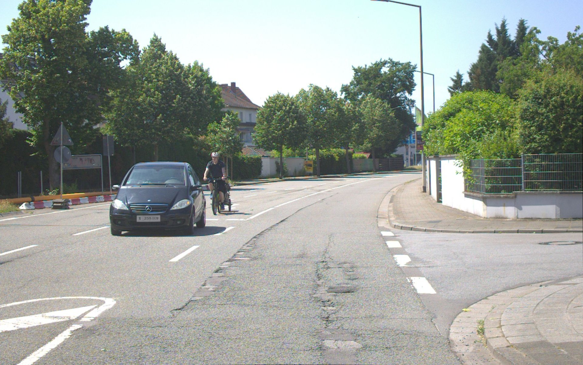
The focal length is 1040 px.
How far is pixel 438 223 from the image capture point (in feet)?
81.3

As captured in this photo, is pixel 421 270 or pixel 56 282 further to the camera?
pixel 421 270

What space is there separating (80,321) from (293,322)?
210cm

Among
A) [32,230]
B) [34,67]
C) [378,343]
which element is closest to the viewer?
[378,343]

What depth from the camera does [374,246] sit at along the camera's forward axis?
1854 cm

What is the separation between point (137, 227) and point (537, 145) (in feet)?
31.2

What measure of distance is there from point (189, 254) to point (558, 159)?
1041cm

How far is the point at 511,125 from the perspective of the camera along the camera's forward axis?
1100 inches

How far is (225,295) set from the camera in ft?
39.9

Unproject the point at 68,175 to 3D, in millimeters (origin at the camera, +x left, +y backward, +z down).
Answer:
(11178, -52586, -152)

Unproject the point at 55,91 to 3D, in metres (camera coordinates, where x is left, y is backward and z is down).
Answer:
(11.08, -49.15, -4.09)

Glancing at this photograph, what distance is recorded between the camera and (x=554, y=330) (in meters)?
9.21

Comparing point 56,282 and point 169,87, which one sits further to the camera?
point 169,87

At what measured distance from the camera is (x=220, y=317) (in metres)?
10.4

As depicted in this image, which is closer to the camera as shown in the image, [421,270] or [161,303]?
[161,303]

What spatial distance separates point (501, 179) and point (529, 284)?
1339 centimetres

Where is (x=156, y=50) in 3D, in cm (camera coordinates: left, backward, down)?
(813, -6363, -778)

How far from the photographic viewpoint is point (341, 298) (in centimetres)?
1188

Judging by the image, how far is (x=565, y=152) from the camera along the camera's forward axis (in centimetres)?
2390

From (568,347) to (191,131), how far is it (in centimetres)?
5903

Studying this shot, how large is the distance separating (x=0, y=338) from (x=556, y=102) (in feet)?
57.3

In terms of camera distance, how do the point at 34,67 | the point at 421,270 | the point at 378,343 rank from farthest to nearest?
the point at 34,67
the point at 421,270
the point at 378,343

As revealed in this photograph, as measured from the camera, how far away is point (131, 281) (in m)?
13.6
